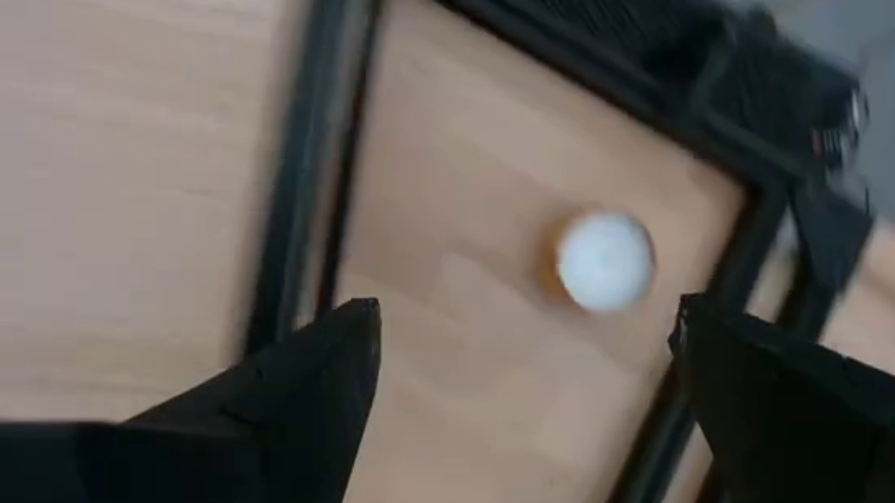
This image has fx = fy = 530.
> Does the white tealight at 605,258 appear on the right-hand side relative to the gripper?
Yep.
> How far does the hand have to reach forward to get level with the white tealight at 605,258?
Looks like 16.9 centimeters.
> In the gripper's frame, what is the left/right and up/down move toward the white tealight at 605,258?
It's 6.1 centimeters to the right and 6.4 centimeters down.
